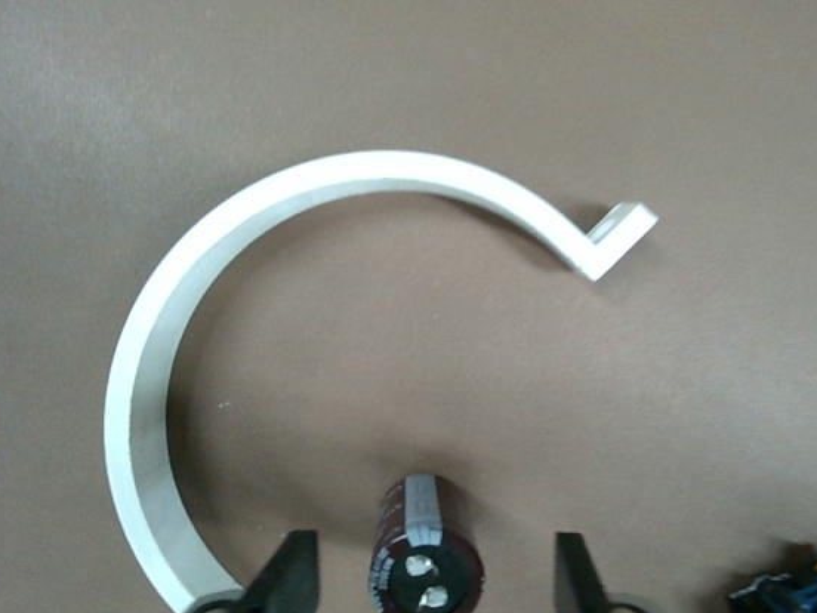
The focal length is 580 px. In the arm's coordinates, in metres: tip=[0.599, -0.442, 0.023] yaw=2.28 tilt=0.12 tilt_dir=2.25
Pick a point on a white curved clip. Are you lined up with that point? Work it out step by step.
White curved clip: pixel (179, 287)
Going straight down, the gripper lands at: (434, 578)
Gap right in the picture ~ -0.067 m
Gap up in the picture ~ 0.084 m
Picture right, in the arm's axes = (cos(yaw), sin(yaw)) = (cos(2.28), sin(2.28)) = (-0.651, 0.759)
Picture up, in the arm's axes = (-sin(yaw), cos(yaw)) = (-0.759, -0.651)
Move = gap right * picture right + gap up * picture up = -0.067 * (-0.651, 0.759) + 0.084 * (-0.759, -0.651) = (-0.020, -0.106) m
New position = tip + move = (0.599, -0.442) + (-0.020, -0.106) = (0.579, -0.548) m
Length of the move = sqrt((-0.020)**2 + (-0.106)**2) = 0.108 m
Lined up (within 0.02 m)? 0.108 >= 0.02, so no
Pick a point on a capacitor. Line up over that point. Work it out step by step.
Capacitor: pixel (425, 557)
Going straight down, the gripper lands at: (434, 578)
Gap right in the picture ~ -0.003 m
Gap up in the picture ~ 0.016 m
Picture right, in the arm's axes = (cos(yaw), sin(yaw)) = (cos(2.28), sin(2.28)) = (-0.651, 0.759)
Picture up, in the arm's axes = (-sin(yaw), cos(yaw)) = (-0.759, -0.651)
Move = gap right * picture right + gap up * picture up = -0.003 * (-0.651, 0.759) + 0.016 * (-0.759, -0.651) = (-0.010, -0.013) m
New position = tip + move = (0.599, -0.442) + (-0.010, -0.013) = (0.589, -0.455) m
Length of the move = sqrt((-0.010)**2 + (-0.013)**2) = 0.016 m
Lined up to begin with (within 0.02 m)? 0.016 < 0.02, so yes
